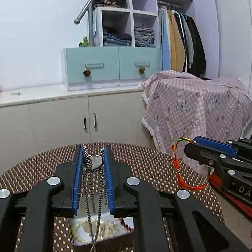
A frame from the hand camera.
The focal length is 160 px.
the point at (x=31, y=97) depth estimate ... 35.5 inches
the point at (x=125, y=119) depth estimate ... 45.8 inches
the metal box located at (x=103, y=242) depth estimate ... 7.5 inches
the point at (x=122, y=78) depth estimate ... 45.1 inches
